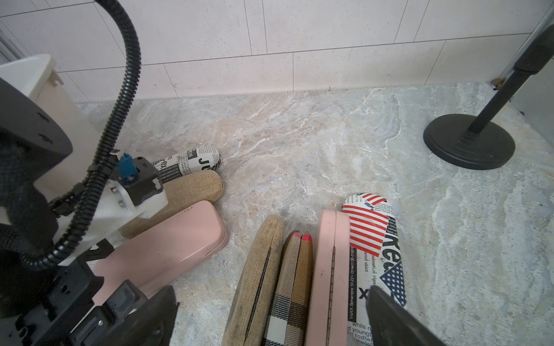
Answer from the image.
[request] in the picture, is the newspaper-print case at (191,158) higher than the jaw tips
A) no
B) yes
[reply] B) yes
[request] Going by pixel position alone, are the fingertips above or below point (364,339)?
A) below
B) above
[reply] B) above
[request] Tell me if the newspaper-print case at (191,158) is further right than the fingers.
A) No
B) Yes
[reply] A) No
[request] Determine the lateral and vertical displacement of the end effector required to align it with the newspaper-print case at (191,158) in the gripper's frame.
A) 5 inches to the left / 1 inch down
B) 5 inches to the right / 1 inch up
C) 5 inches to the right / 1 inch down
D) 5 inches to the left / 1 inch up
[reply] A) 5 inches to the left / 1 inch down
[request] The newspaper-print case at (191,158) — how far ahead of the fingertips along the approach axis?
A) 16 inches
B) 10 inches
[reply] B) 10 inches
